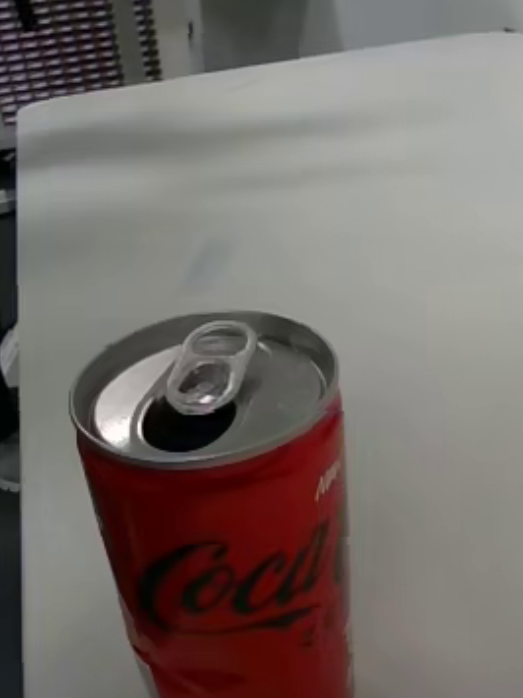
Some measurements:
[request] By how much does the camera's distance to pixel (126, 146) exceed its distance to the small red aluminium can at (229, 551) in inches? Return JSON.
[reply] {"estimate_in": 21.4}
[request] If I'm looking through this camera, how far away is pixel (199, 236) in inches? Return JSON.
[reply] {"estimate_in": 19.2}
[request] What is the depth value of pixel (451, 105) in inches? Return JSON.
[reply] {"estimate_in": 27.7}
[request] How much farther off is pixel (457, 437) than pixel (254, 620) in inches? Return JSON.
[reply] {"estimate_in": 5.6}
